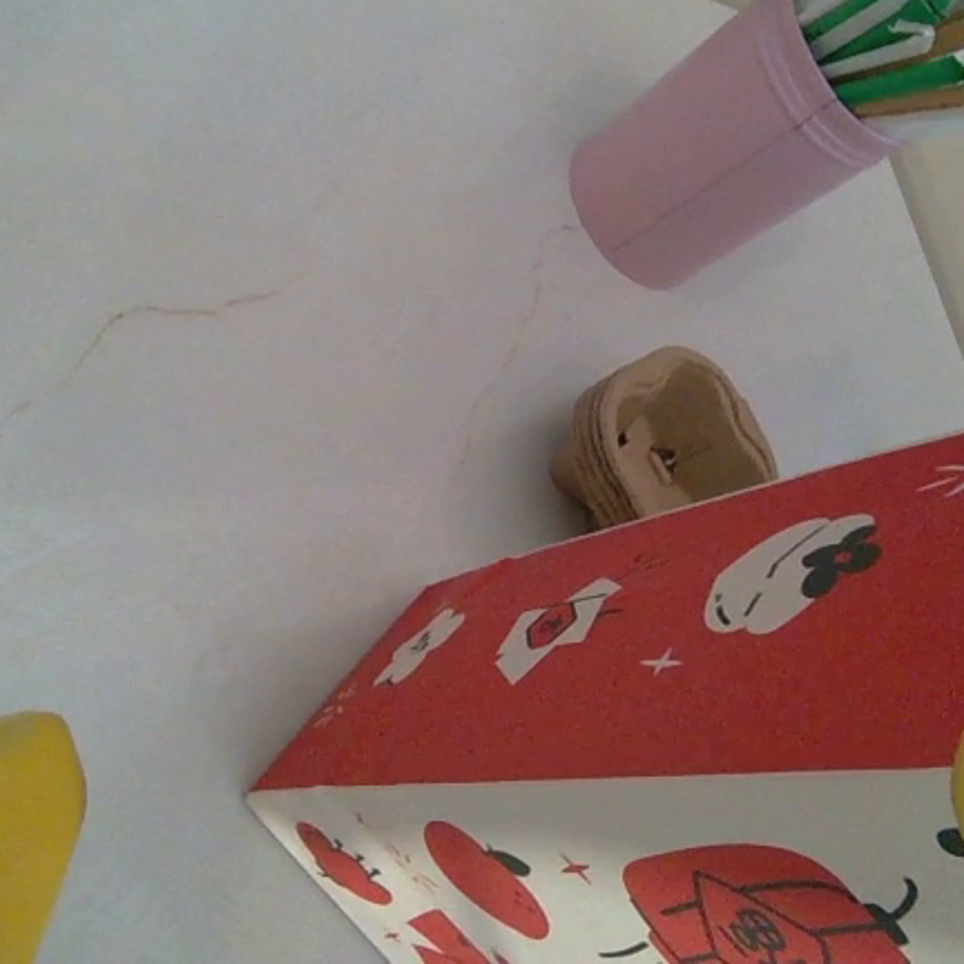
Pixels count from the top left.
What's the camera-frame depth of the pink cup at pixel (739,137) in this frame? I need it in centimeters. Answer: 42.6 cm
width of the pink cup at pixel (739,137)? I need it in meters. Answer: 0.098 m
